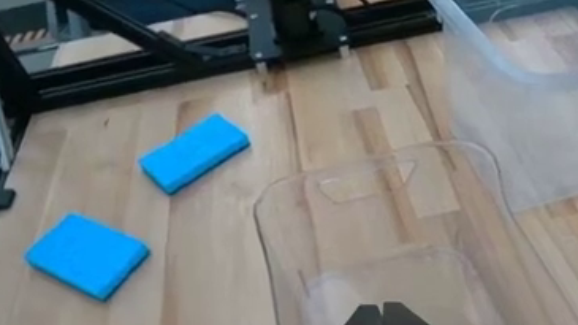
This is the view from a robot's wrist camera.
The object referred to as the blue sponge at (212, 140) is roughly 11 cm long.
